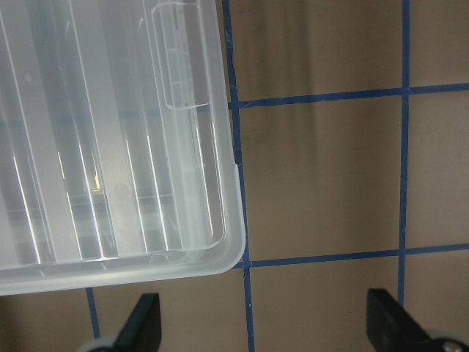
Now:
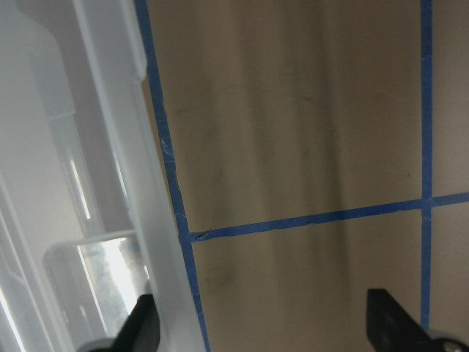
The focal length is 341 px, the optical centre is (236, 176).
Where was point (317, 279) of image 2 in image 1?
[325, 144]
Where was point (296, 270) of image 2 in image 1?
[310, 136]
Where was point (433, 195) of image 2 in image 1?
[410, 85]
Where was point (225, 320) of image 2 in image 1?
[257, 171]
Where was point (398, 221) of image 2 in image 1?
[384, 104]
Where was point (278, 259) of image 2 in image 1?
[297, 126]
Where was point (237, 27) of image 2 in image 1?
out of view
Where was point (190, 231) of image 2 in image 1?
[239, 100]
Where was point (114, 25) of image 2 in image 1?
out of view
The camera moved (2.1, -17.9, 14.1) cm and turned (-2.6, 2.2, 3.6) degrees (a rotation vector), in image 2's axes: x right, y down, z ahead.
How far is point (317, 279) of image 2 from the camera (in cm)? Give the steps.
In image 1: (325, 144)
Lens distortion: small
With the camera's turn undone = (325, 144) rotated by (2.6, -2.2, -3.6) degrees = (309, 124)
Parallax in y = 124 - 279 = -155 px
Pixels from centre = 124 - 176 = -52 px
Depth = (focal length * move down - pixels from centre * move ahead) / parallax = (341 * (-17.9) - (-52) * 14.1) / (-155) = (-6103.9 - (-733.2)) / (-155) = -5370.7 / (-155) = 34.6 cm
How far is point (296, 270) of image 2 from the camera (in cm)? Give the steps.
In image 1: (310, 136)
Lens distortion: small
With the camera's turn undone = (310, 136) rotated by (2.6, -2.2, -3.6) degrees = (294, 116)
Parallax in y = 116 - 270 = -154 px
Pixels from centre = 116 - 176 = -60 px
Depth = (focal length * move down - pixels from centre * move ahead) / parallax = (341 * (-17.9) - (-60) * 14.1) / (-154) = (-6103.9 - (-846)) / (-154) = -5257.9 / (-154) = 34.1 cm
